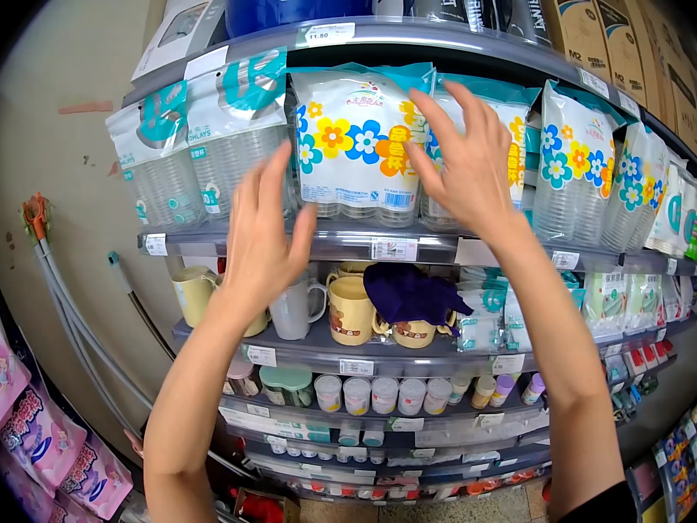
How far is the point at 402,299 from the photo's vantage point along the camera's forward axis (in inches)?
15.86

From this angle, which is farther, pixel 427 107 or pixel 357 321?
pixel 357 321

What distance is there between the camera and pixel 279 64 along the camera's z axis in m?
0.25

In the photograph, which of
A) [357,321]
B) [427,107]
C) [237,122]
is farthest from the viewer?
[357,321]

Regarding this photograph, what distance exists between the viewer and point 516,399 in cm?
51.5

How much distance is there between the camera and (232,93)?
0.873ft

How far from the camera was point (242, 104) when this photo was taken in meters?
0.27

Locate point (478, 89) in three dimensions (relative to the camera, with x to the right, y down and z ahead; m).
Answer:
(0.158, -0.215, 0.253)

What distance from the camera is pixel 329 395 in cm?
51.8

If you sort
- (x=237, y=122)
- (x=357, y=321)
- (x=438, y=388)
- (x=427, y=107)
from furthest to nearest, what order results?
(x=438, y=388), (x=357, y=321), (x=237, y=122), (x=427, y=107)

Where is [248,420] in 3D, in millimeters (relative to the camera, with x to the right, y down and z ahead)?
(-287, 443, 621)

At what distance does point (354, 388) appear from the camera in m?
0.52

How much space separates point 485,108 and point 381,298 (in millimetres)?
304

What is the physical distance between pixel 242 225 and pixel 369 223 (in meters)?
0.19

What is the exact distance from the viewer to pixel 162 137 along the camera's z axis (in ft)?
0.92

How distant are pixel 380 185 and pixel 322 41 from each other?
0.20 meters

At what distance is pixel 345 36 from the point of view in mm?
229

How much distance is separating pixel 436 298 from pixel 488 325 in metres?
0.13

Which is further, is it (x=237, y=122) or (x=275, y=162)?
(x=237, y=122)

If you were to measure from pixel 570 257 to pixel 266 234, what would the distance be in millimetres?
416

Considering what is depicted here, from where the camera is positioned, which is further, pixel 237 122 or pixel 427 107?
pixel 237 122

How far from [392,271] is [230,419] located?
640 millimetres

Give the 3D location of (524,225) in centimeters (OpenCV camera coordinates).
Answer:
(16.3, -3.5, 20.9)
